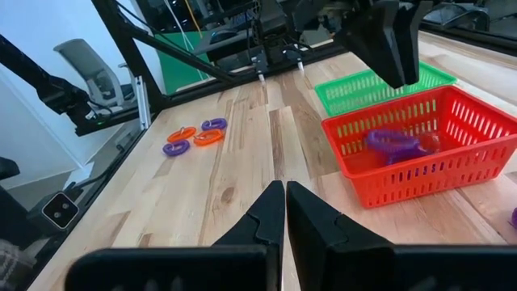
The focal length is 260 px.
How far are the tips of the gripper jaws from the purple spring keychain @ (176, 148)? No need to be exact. around 444 millimetres
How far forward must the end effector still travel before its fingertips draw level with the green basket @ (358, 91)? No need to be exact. around 309 millimetres
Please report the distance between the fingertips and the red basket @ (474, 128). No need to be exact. around 266 millimetres
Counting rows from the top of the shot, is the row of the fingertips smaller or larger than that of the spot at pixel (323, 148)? larger
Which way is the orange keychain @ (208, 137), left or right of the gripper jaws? left
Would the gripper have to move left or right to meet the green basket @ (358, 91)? right
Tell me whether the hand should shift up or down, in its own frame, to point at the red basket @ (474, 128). down
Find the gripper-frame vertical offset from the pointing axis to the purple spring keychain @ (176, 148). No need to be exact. down 129 millimetres
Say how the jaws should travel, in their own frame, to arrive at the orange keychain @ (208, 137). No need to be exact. left 112 millimetres, down 107 millimetres and forward 391 millimetres
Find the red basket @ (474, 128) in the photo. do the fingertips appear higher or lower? lower
